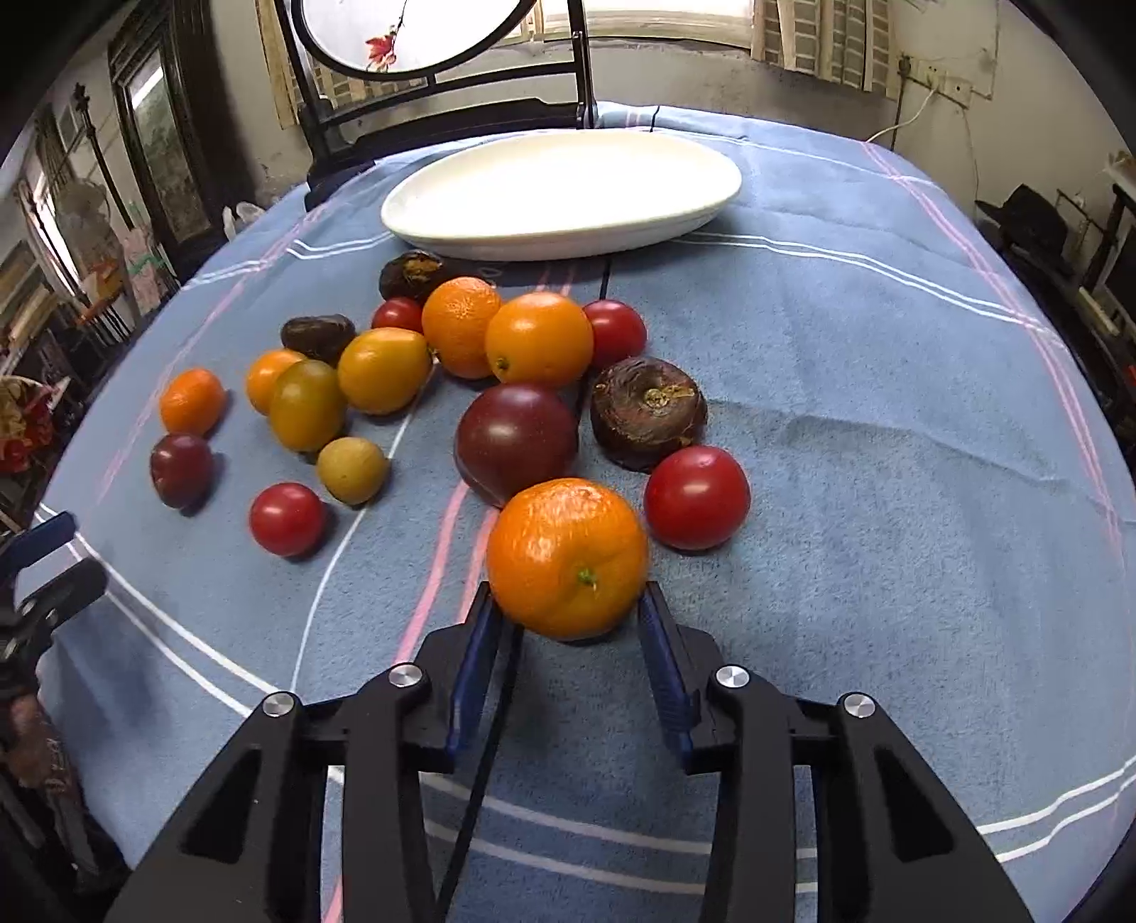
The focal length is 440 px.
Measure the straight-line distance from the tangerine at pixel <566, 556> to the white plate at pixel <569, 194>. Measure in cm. ~29.3 cm
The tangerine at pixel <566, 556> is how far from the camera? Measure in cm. ~10.1 cm
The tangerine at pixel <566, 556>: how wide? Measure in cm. ~4.1 cm
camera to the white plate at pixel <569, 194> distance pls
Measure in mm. ~277 mm
